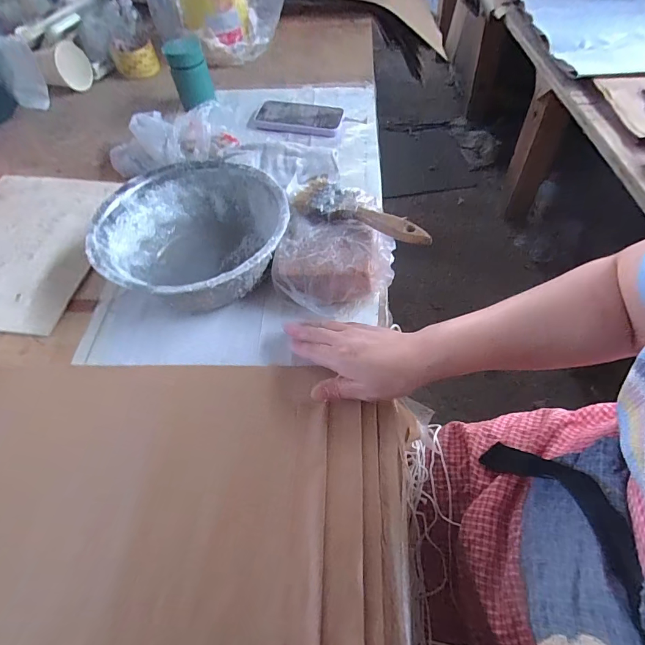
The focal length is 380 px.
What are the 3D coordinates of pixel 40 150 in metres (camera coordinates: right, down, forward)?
(-0.480, -0.289, 0.706)

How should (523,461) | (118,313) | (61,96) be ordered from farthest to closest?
(61,96) > (118,313) > (523,461)

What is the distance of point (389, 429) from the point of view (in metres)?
0.354

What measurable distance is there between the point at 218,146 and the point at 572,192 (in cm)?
118.9

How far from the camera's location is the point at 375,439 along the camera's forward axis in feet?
1.123

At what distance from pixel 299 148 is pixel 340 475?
499 mm

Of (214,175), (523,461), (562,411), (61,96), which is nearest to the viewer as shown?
(523,461)

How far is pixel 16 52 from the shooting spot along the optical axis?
2.409ft

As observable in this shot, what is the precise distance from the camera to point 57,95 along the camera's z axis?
808mm

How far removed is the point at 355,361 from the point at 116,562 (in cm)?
26.4

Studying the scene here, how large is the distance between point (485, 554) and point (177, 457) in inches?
12.01

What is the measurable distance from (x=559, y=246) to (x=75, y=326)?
142.2cm

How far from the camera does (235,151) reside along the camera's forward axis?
60.2 cm

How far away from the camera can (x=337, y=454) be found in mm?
339

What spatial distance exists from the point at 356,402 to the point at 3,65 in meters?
0.904

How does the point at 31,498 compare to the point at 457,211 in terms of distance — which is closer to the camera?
the point at 31,498

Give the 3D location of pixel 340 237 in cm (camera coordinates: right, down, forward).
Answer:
(2.4, -9.4, 43.6)

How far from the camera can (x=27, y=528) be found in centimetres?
34.1

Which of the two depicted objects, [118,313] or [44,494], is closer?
[44,494]

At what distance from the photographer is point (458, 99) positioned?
215.9cm

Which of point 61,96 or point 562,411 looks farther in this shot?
point 61,96

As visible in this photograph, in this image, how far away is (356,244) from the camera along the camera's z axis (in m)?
0.424

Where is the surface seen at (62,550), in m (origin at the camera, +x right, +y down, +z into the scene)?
(-0.222, 0.198, 0.325)
